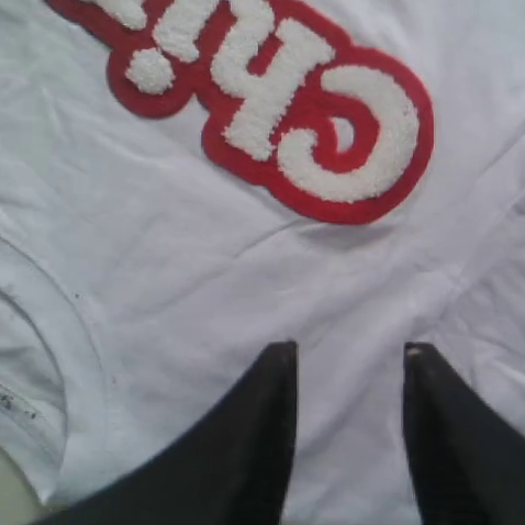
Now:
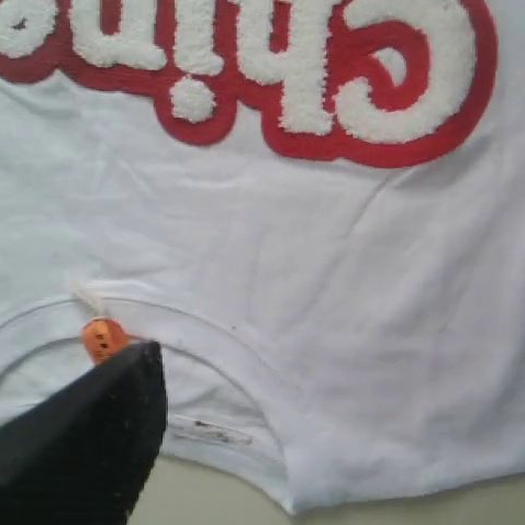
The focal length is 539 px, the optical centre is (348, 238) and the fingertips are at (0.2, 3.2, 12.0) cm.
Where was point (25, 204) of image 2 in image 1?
out of view
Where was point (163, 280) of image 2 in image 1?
[26, 219]
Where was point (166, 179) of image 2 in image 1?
[84, 127]
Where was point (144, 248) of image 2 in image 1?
[23, 181]
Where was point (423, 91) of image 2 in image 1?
[358, 167]
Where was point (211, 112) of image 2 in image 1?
[163, 91]
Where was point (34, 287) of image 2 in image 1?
out of view
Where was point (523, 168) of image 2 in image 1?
[407, 264]
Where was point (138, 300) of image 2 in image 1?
out of view
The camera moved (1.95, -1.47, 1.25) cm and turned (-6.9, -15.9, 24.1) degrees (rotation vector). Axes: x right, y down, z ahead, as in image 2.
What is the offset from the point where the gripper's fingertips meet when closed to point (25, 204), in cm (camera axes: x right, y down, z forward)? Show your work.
In image 1: out of view, so can't triangulate
Depth by eye ≈ 26.4 cm
Right of the camera ≈ -15.6 cm
Down from the camera ≈ -1.6 cm
Offset = (right, down, depth) − fingertips = (-15.6, -1.6, 26.4) − (0.2, 3.2, 12.0) = (-15.8, -4.8, 14.4) cm
Between the fingers? no
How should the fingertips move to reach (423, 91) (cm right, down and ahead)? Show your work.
In image 1: (358, 167)
Lens distortion: small
Without the rotation = (358, 167) rotated by (6.9, 15.9, -24.1) degrees = (463, 67)
Parallax in x = 463 − 423 = 40 px
Pixels from centre = 463 − 348 = 115 px
Depth = (focal length × move right − pixels from centre × move ahead) / parallax = (539 × 1.95 − 115 × 1.25) / 40 = (1051.05 − 143.75) / 40 = 907.3 / 40 = 22.7 cm
Right of the camera = (x − centre x) × depth / focal length = (423 − 348) × 22.7 / 539 = 3.2 cm
Down from the camera = (y − centre y) × depth / focal length = (91 − 238) × 22.7 / 539 = -6.2 cm
Offset = (right, down, depth) − fingertips = (3.2, -6.2, 22.7) − (0.2, 3.2, 12.0) = (3.0, -9.4, 10.7) cm
Between the fingers? no
